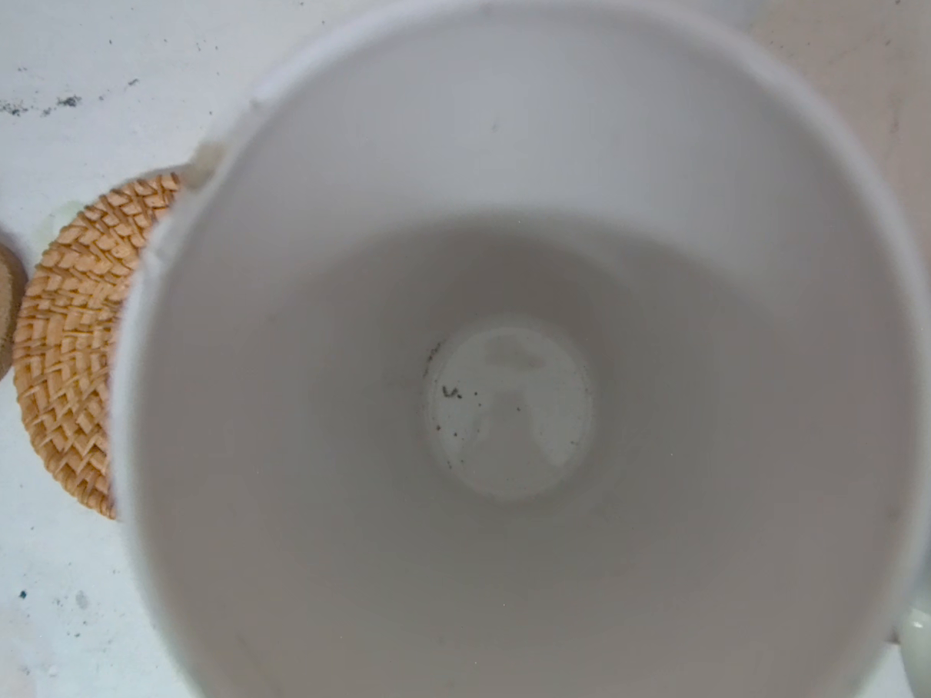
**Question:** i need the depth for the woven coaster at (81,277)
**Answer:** 16.9 centimeters.

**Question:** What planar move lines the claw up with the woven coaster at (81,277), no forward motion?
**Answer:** Left by 13.1 centimeters, up by 3.9 centimeters.

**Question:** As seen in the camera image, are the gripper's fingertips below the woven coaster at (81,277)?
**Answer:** Yes.

